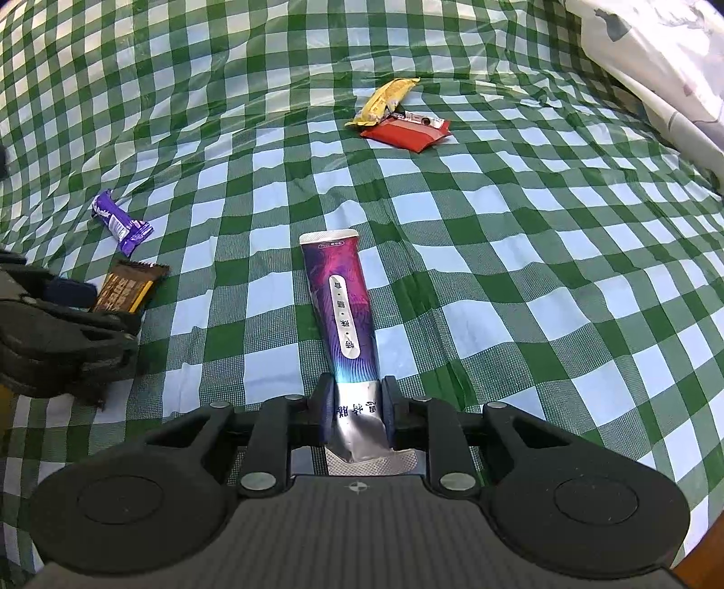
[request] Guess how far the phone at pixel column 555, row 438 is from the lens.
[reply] The camera can't see the phone from here.
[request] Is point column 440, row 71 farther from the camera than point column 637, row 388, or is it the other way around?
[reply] point column 440, row 71
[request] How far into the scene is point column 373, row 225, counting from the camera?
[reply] 235 mm
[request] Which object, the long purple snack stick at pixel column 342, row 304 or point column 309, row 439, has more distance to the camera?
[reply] the long purple snack stick at pixel column 342, row 304
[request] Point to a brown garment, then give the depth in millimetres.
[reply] There isn't a brown garment in this view.
